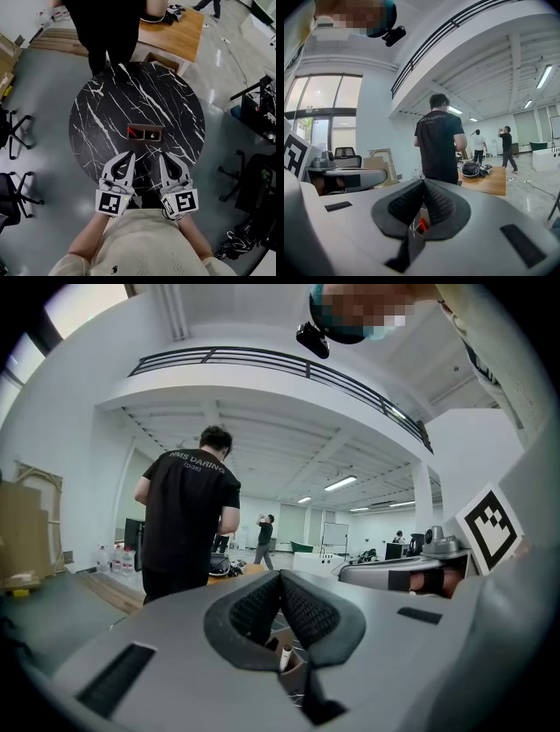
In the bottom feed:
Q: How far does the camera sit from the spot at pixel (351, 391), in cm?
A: 170.6
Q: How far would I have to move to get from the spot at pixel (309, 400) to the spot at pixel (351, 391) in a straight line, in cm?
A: 130.5
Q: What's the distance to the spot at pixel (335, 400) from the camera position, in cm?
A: 131.7
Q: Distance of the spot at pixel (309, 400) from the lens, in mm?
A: 1233
